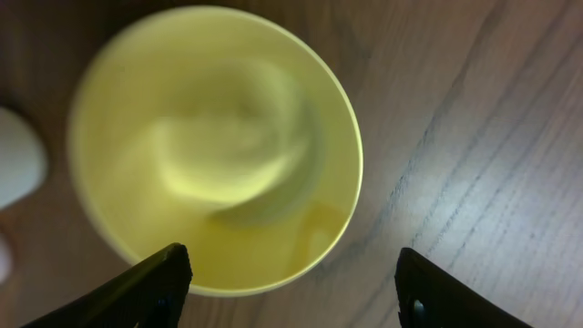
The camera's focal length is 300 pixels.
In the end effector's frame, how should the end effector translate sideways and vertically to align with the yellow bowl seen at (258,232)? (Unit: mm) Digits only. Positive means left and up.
17, -32
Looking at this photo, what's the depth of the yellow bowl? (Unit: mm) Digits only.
164
